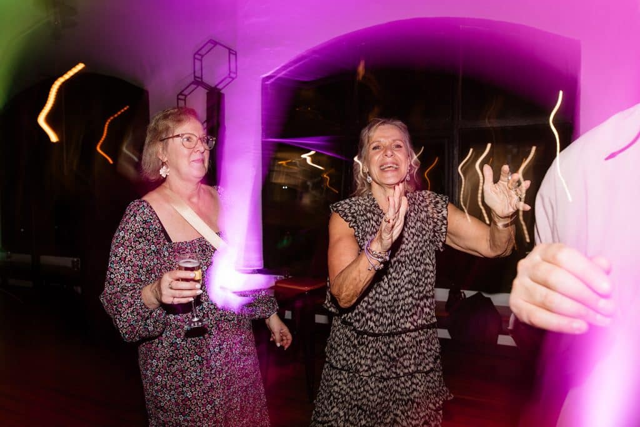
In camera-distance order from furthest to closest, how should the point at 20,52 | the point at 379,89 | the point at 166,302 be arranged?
the point at 20,52 > the point at 379,89 > the point at 166,302

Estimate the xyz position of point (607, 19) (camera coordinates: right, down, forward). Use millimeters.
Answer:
(2358, -1593, 3195)

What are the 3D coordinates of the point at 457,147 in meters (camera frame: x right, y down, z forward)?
(1.53, -0.73, 4.34)

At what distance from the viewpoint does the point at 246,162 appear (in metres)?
5.17

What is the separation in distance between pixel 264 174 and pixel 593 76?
3.66 m

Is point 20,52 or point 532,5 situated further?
point 20,52

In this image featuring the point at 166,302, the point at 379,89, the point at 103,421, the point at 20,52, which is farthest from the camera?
the point at 20,52

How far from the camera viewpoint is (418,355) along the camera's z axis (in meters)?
1.64

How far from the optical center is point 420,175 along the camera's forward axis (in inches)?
177

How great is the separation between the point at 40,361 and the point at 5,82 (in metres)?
4.82

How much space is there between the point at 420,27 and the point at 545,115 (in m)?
1.59

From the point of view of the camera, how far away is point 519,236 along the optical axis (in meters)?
4.26

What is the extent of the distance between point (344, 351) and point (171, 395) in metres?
0.73

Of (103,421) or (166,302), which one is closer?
(166,302)

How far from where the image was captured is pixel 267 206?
522 centimetres

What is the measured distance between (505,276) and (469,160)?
4.41 ft

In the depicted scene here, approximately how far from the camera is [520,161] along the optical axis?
4090mm

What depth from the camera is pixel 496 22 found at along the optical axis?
3.82m

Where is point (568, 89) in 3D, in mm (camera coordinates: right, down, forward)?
(2347, -1169, 3684)

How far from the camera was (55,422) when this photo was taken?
10.1ft

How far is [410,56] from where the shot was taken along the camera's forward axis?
14.8 feet

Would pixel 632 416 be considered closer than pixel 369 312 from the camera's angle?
Yes

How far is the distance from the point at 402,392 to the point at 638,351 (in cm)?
104
